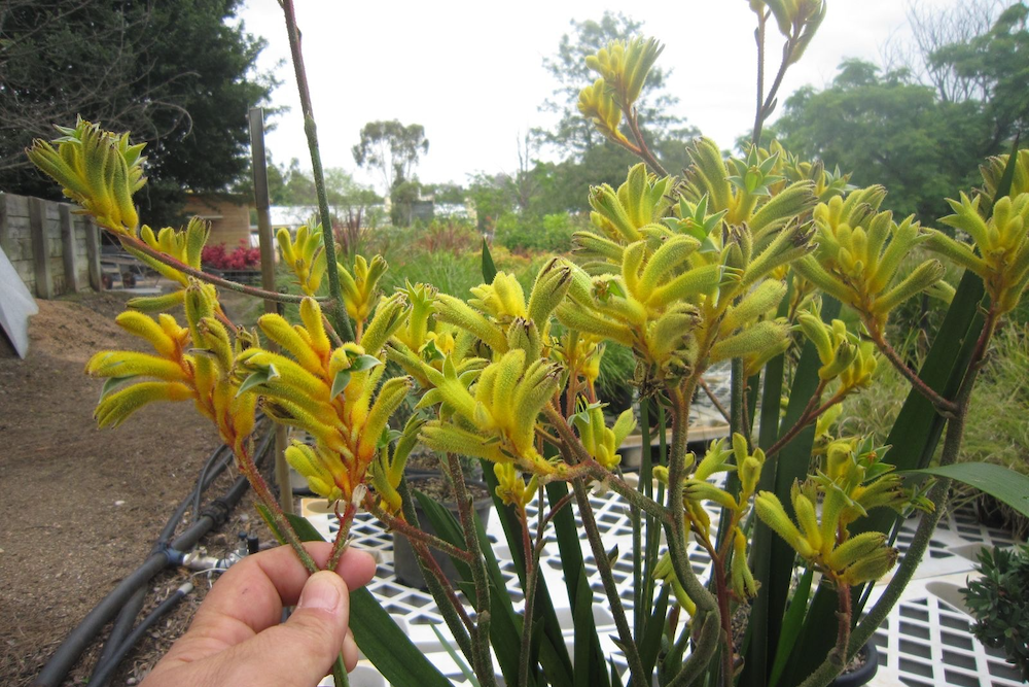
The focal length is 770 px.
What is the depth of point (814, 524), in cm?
37.1
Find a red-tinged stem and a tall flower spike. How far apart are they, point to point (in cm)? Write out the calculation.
Red-tinged stem: at (203, 274), depth ≈ 37.6 cm
Tall flower spike: at (328, 392), depth ≈ 31.7 cm
Gap across the image ≈ 9.3 cm
Depth gap = 37.6 - 31.7 = 5.9 cm
Distance = sqrt(gap across the image^2 + depth gap^2) = sqrt(9.3^2 + 5.9^2) = 11.0 cm
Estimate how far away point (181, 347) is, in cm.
34.2
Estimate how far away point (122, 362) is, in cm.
32.6
